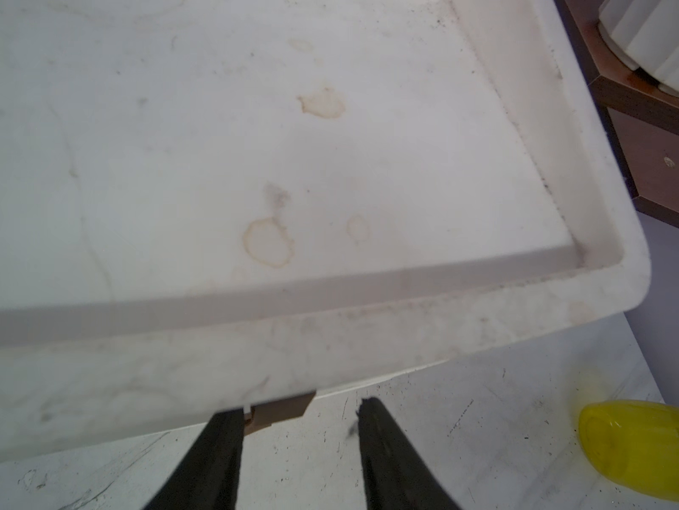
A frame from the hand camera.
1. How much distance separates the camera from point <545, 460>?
36.7 centimetres
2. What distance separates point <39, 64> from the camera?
7.2 centimetres
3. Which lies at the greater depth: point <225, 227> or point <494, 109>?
point <494, 109>
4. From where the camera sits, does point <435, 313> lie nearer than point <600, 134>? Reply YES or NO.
YES
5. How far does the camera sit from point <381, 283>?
9.1 centimetres
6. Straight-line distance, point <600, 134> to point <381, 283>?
11.1 centimetres
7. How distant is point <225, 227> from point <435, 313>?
6.0 centimetres
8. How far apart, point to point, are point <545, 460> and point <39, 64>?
51.7 centimetres
